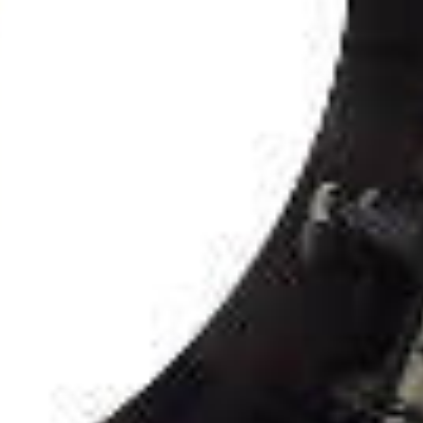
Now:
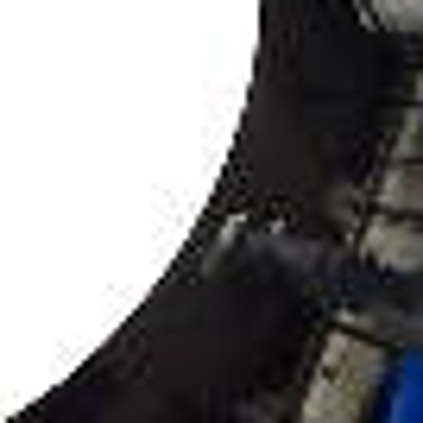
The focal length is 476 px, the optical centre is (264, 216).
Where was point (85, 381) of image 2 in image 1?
[182, 377]
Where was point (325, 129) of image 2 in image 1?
[413, 90]
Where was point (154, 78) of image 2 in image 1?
[234, 18]
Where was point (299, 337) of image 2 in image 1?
[397, 316]
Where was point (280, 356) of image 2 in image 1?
[376, 335]
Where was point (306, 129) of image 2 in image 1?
[393, 91]
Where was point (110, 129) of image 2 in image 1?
[184, 83]
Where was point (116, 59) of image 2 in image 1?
out of view
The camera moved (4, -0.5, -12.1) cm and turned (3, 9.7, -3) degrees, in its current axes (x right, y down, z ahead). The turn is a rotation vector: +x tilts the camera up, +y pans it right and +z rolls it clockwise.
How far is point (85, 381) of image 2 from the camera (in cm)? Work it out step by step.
Match in image 1: (182, 377)
Lens distortion: too large to triangulate
Depth ≈ 125.8 cm
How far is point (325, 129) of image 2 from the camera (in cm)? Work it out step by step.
Match in image 1: (413, 90)
Lens distortion: too large to triangulate
Depth ≈ 229.4 cm
